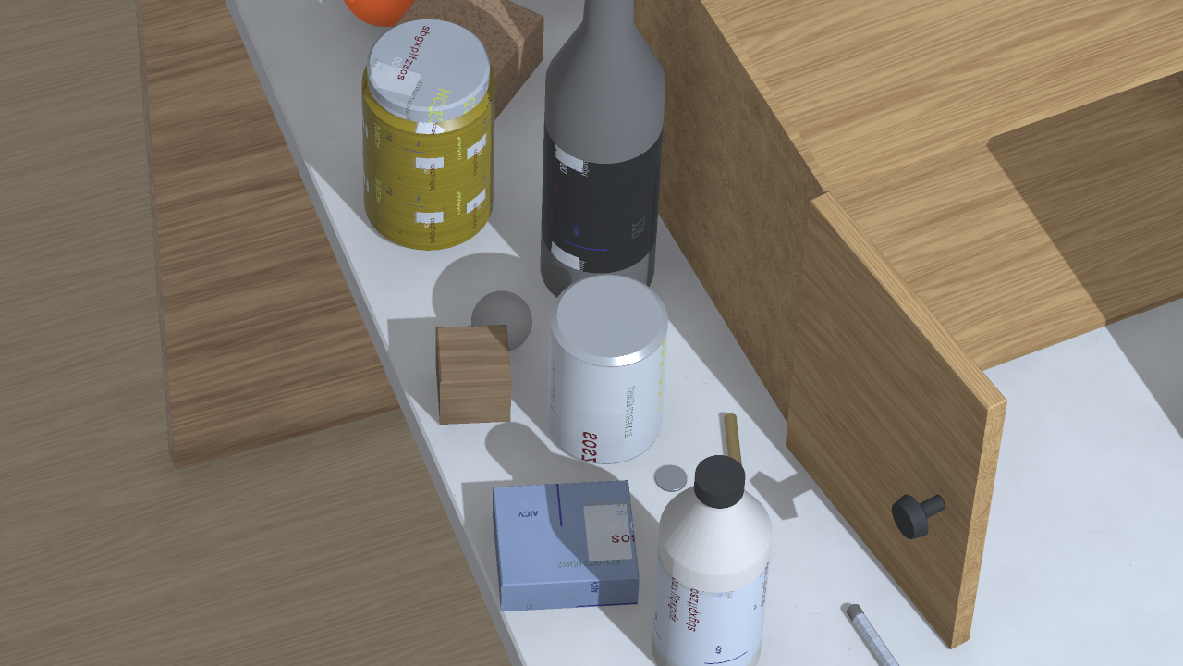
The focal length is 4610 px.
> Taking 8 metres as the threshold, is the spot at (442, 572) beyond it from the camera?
nope
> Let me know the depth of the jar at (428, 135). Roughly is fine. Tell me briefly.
Somewhere near 3.0 metres.
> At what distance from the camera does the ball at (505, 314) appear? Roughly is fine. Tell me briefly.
Roughly 3.0 metres.
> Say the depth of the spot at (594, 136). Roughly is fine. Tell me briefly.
Looks like 2.9 metres.
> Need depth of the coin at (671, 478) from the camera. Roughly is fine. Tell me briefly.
Roughly 2.9 metres from the viewpoint.
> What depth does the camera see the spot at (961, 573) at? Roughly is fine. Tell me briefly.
Around 2.8 metres.
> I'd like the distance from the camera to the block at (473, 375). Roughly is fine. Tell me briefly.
Depth: 2.9 metres.
